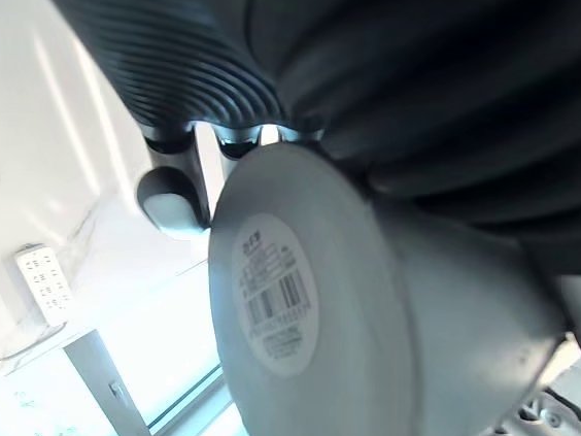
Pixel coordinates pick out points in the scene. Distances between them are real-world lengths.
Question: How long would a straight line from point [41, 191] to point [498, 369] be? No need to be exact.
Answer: Measured in 3D, the distance from point [41, 191] to point [498, 369] is 831 mm.

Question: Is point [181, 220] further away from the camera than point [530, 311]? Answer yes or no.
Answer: yes

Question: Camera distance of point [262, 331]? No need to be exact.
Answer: Judging by eye, point [262, 331] is 96 mm from the camera.

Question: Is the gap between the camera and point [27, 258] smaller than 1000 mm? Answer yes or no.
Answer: yes

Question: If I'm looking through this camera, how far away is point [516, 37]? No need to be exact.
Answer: In camera coordinates, point [516, 37] has a depth of 45 mm.

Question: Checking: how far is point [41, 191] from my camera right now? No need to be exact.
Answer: The camera is separated from point [41, 191] by 671 mm.

